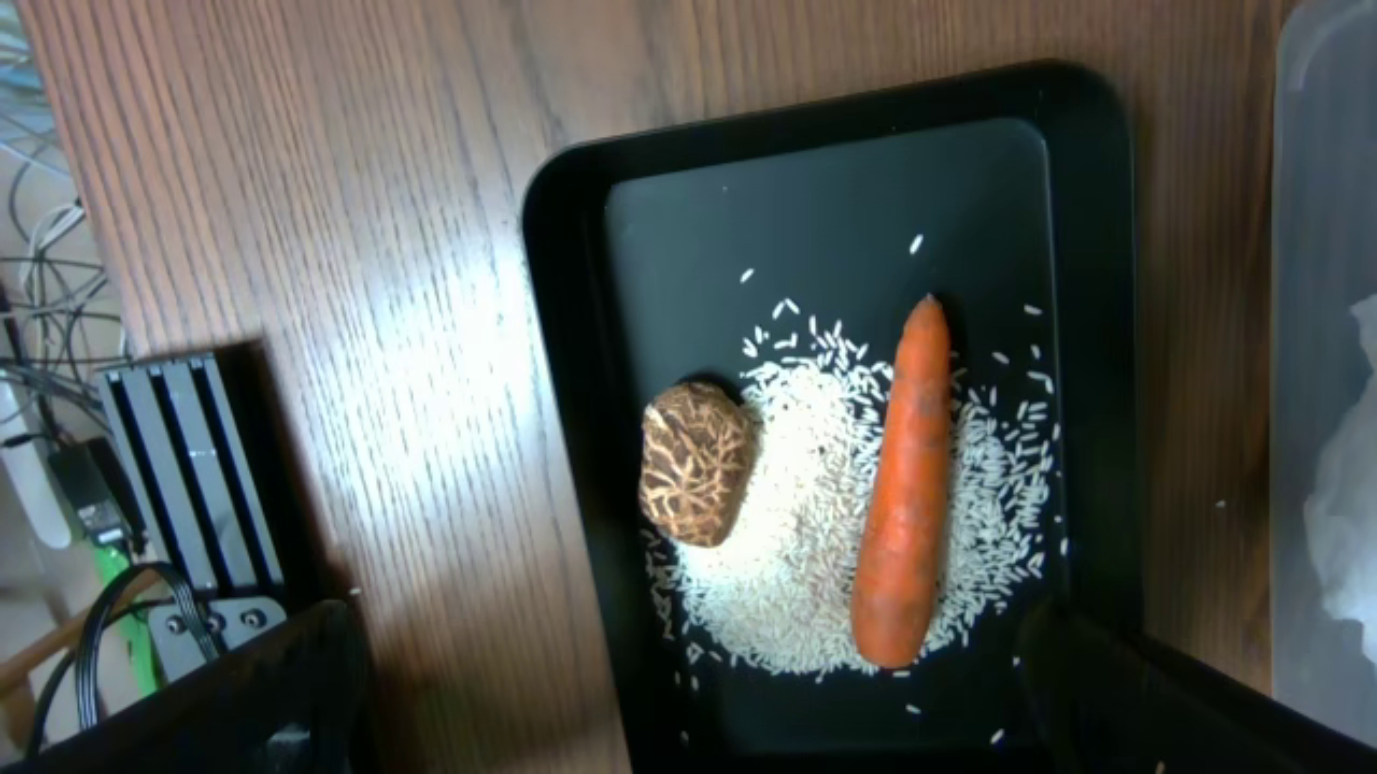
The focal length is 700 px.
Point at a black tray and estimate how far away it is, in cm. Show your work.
Position in the image: (977, 162)
Opposite edges: (580, 495), (1133, 398)
Apparent size = sqrt((1133 - 580)^2 + (495 - 398)^2) = 561 px
True size: about 18.9 cm
Distance = focal length * true size / apparent size = 700 * 18.9 / 561 = 23.6 cm
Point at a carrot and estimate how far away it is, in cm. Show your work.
Position in the image: (896, 562)
Opposite edges: (882, 664), (941, 308)
Apparent size = sqrt((941 - 882)^2 + (664 - 308)^2) = 361 px
True size: about 13.3 cm
Distance = focal length * true size / apparent size = 700 * 13.3 / 361 = 25.8 cm
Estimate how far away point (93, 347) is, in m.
1.070
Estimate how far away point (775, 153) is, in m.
0.245
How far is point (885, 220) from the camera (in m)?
0.247
